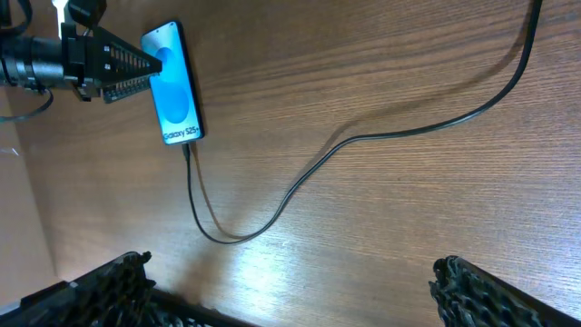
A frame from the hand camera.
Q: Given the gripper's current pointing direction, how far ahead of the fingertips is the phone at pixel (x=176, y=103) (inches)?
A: About 13.3in along the axis.
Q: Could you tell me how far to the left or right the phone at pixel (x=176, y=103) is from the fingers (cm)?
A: I'd say 15.9cm to the left.
